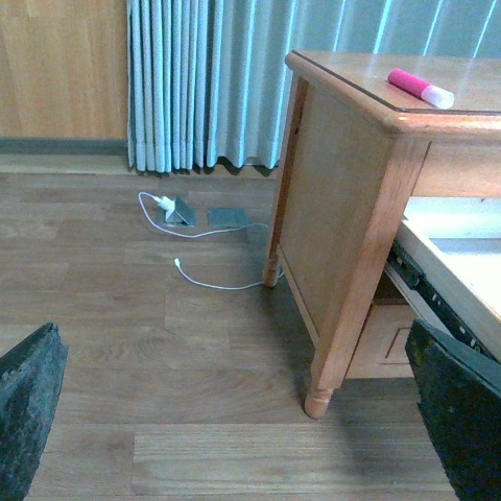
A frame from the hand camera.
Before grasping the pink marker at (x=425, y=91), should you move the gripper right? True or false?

true

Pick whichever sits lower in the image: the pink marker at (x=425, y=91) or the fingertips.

the fingertips

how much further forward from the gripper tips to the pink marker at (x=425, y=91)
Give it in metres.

0.365 meters

